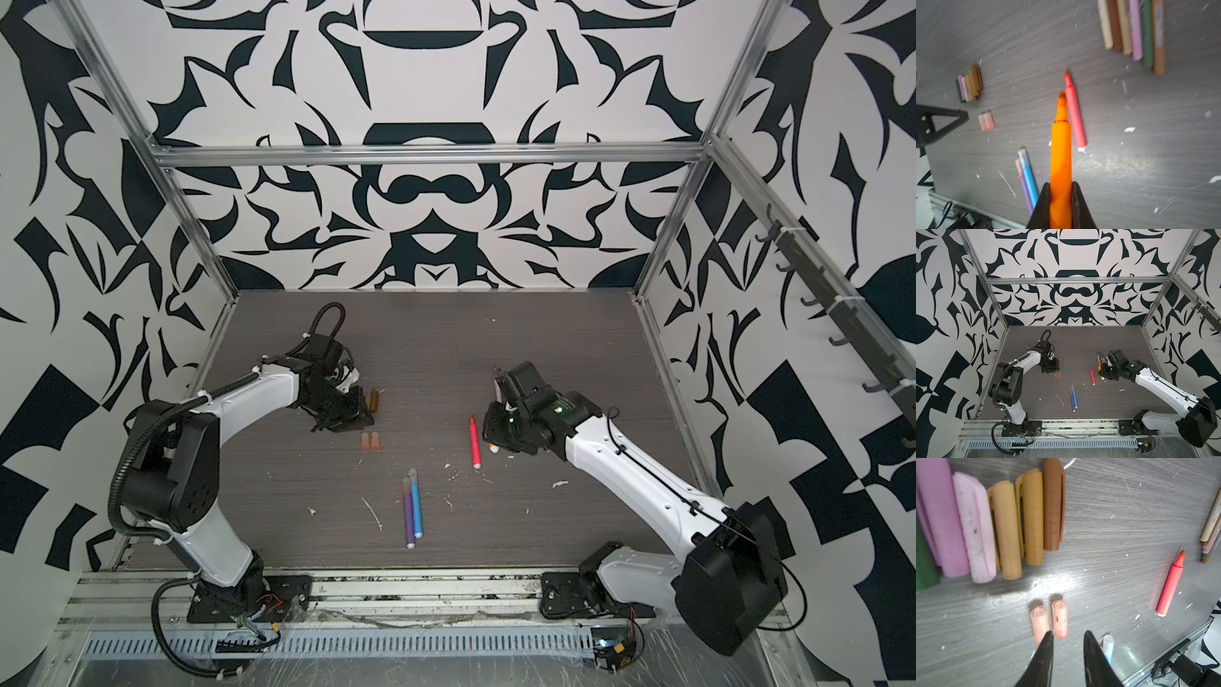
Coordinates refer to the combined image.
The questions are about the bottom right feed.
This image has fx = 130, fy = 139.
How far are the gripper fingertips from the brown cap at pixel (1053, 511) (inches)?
3.4
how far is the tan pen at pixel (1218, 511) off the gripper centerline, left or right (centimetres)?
right: 24.9
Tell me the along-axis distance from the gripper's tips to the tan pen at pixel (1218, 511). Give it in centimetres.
16.4
